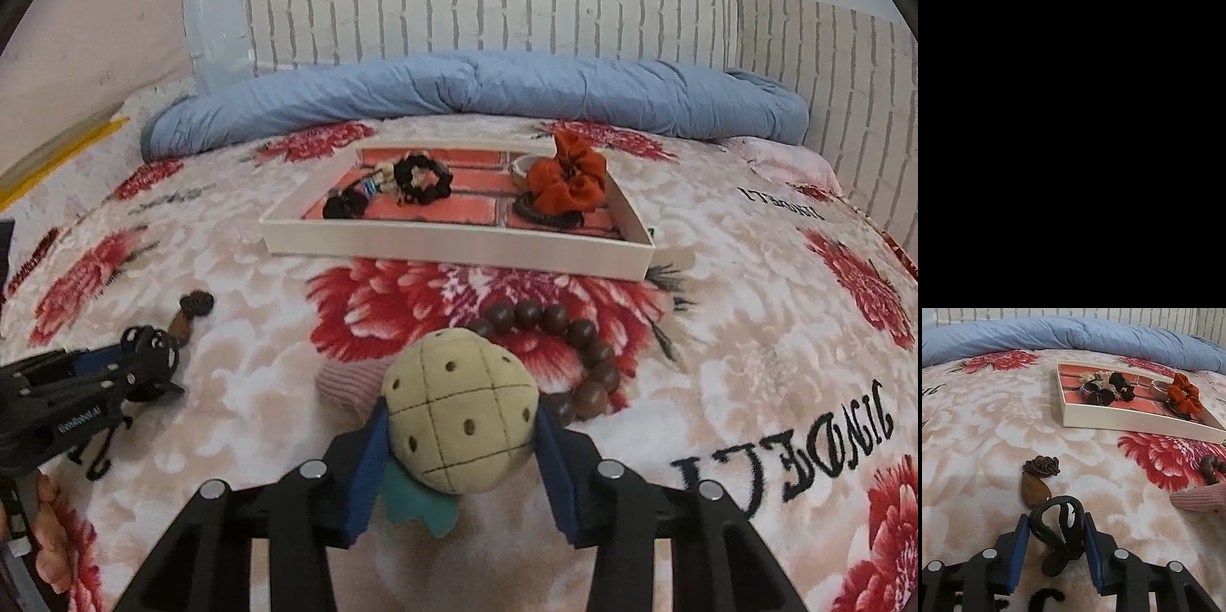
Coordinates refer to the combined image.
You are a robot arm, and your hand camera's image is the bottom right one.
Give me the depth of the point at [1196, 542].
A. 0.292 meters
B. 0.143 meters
B
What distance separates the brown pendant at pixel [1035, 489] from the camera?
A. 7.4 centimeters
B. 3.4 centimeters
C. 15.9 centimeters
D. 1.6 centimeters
C
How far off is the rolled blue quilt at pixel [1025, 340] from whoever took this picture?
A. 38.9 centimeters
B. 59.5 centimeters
B
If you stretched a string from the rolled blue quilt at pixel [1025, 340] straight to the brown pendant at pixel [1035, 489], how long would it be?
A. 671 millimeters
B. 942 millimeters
A
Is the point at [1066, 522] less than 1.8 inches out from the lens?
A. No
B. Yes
A
